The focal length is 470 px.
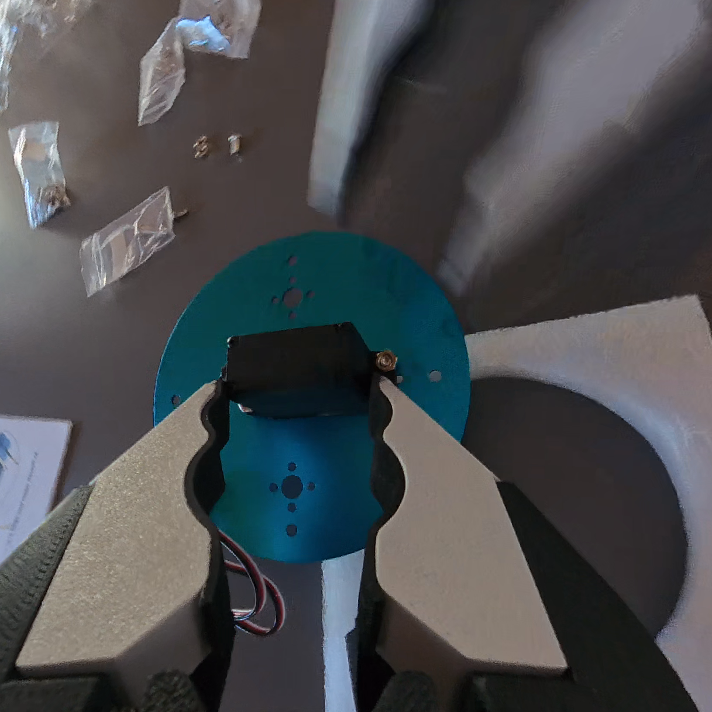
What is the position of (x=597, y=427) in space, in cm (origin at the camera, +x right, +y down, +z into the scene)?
(7.2, 2.4, 15.1)

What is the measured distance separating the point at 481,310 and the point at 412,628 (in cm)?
13.2

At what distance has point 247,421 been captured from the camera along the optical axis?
0.535 ft

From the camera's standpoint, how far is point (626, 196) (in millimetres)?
179

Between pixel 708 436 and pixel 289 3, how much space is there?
0.290 meters

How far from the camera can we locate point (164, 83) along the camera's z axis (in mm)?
291

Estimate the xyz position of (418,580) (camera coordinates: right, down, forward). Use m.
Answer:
(0.009, 0.036, 0.071)

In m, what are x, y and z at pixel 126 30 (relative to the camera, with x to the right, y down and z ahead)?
(-0.163, -0.221, 0.349)

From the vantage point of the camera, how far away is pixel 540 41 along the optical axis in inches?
8.41

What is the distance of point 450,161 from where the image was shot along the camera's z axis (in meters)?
0.210

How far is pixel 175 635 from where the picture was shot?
0.060 meters

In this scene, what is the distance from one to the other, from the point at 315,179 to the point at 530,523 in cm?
19.1

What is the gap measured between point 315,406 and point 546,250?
0.099 meters

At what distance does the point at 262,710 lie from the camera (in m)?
0.148

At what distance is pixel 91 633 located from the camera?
0.057 meters

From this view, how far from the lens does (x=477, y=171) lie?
8.00 inches
